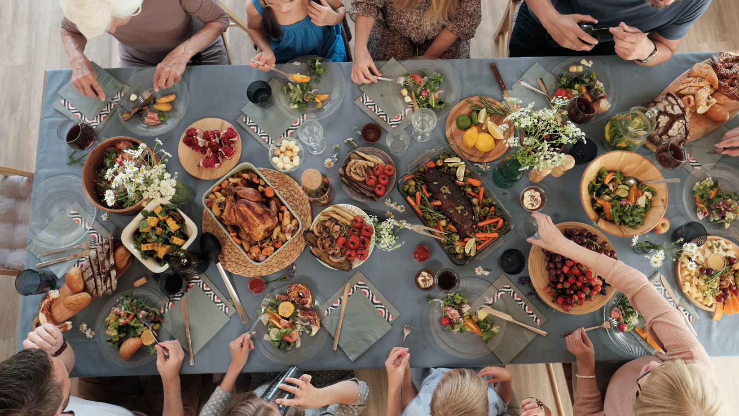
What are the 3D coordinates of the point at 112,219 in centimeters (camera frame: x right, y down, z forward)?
(-139, 7, 230)

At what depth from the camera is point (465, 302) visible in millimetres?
2101

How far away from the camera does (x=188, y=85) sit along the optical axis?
2.47m

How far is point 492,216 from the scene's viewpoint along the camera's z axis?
2109mm

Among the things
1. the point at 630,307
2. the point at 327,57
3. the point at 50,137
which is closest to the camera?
the point at 630,307

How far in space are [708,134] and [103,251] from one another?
3.30m

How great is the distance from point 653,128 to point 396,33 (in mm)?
1743

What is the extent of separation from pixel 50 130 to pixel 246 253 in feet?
4.74

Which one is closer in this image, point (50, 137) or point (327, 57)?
point (50, 137)

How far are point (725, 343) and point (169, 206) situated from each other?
9.65 ft

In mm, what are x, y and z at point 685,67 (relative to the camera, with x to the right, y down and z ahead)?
(1857, -824, 2329)

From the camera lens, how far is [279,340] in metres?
2.10

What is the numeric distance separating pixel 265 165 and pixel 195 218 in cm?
47

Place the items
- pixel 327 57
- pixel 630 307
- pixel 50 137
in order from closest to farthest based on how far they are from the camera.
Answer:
pixel 630 307, pixel 50 137, pixel 327 57

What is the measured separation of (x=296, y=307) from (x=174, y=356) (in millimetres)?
649

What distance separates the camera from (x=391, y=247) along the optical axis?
2.16 meters

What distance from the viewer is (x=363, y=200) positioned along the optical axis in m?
2.22

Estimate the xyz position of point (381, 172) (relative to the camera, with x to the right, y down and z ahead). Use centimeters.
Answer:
(7, -19, 217)

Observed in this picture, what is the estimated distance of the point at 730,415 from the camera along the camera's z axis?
162 centimetres

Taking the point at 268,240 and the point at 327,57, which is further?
the point at 327,57

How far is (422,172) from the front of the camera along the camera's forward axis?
2.19 m

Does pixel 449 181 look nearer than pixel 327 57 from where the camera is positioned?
Yes

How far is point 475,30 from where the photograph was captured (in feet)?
8.97
